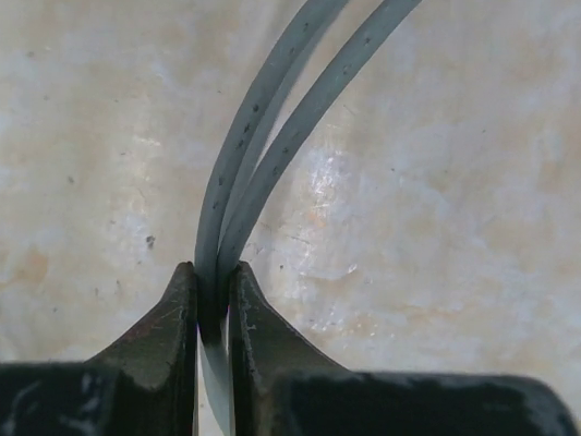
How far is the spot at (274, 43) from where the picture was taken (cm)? Approx. 18.9 centimeters.
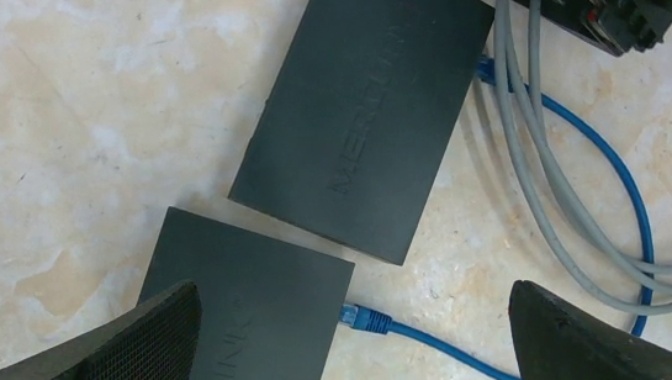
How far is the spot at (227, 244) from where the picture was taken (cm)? Approx. 26.7 centimeters.
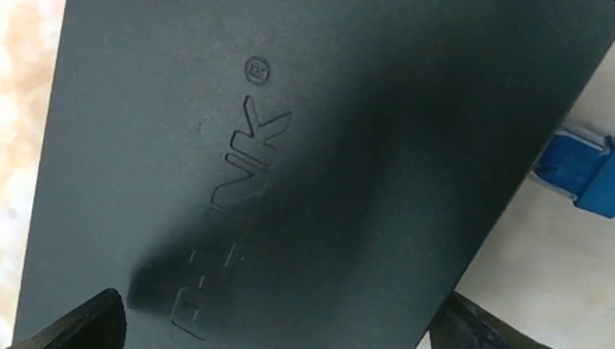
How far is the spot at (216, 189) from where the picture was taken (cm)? Approx. 13.1 centimeters.
